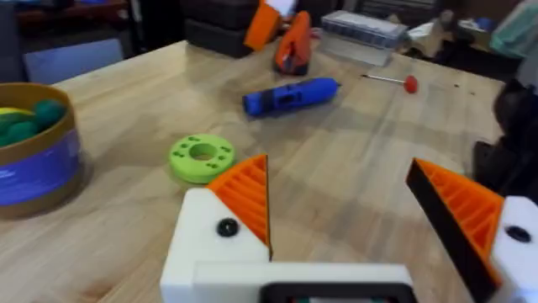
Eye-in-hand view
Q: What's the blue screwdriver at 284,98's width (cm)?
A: ~4 cm
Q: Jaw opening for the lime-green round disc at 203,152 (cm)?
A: ~8 cm
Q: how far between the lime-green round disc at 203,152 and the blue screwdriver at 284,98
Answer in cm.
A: ~19 cm
